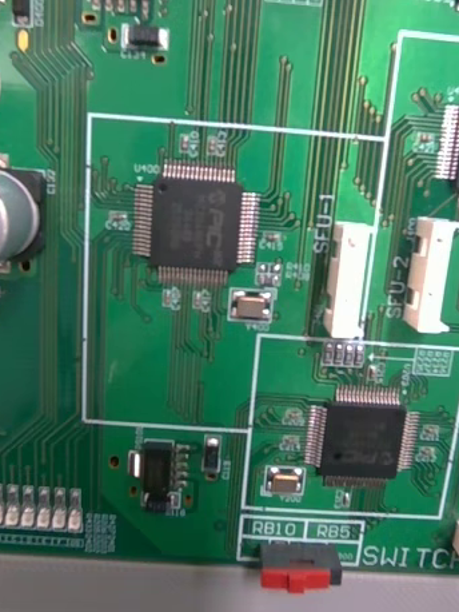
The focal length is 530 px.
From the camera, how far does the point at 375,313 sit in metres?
0.061

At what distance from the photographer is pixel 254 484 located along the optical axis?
0.219 feet

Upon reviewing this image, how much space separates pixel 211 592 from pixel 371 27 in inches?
2.83

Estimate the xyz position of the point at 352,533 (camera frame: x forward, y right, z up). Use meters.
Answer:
(0.068, 0.016, -0.030)

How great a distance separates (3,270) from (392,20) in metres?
0.050

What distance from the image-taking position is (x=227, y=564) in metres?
0.070

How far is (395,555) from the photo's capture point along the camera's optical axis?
0.227 feet

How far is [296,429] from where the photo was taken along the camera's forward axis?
65mm

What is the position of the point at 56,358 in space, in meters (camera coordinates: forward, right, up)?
(0.062, -0.020, -0.006)

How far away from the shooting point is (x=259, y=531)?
6.8 cm

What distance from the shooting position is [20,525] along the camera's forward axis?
0.068 meters

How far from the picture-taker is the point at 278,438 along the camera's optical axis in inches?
2.56

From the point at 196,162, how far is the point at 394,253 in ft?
0.080

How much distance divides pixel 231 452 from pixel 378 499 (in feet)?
0.066

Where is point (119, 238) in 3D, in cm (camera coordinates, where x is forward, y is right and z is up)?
(5.9, -1.2, 0.8)

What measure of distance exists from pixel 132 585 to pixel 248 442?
0.026 m

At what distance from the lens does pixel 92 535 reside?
68 millimetres
